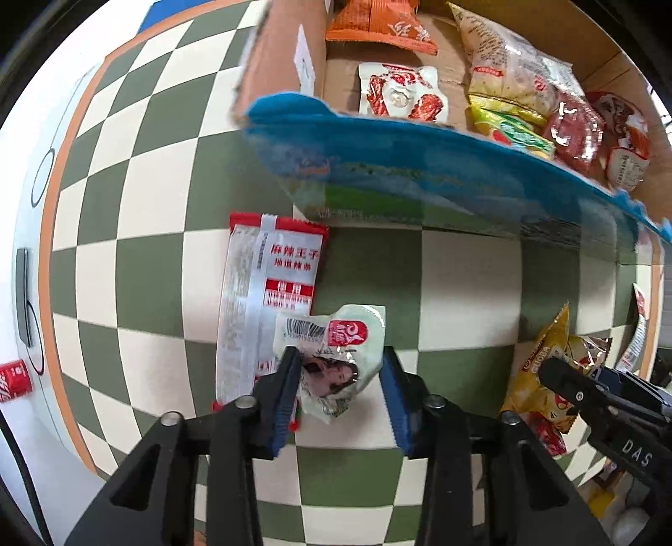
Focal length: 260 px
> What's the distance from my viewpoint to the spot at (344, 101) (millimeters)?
About 138 millimeters.
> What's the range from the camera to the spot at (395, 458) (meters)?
About 0.145 meters.
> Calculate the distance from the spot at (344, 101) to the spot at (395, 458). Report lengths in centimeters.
About 24.2 centimeters.
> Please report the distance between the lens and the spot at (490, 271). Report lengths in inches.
About 5.7 inches.
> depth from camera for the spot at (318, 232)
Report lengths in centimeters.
About 14.3 centimeters.
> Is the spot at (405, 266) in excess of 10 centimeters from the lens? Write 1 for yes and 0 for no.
1
